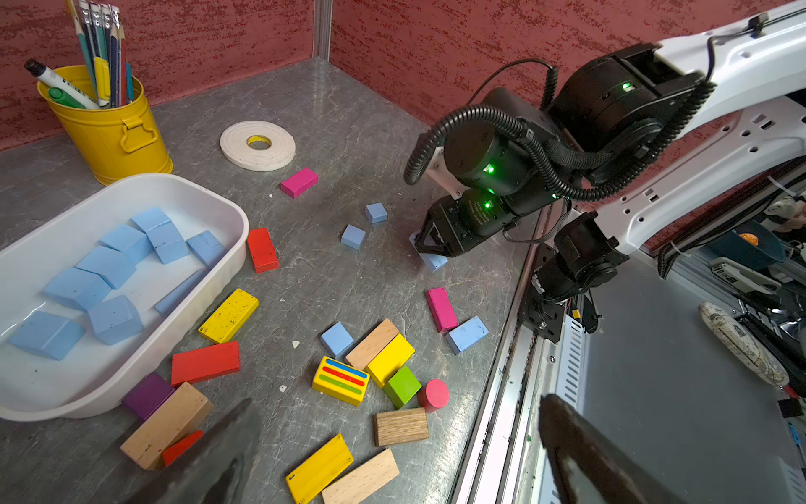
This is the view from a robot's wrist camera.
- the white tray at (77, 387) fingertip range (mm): 362
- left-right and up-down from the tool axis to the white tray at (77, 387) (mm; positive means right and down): (-308, 144)
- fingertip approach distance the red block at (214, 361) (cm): 15.7
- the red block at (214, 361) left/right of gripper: left
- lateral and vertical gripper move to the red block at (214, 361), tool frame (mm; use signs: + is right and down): (-198, 148)
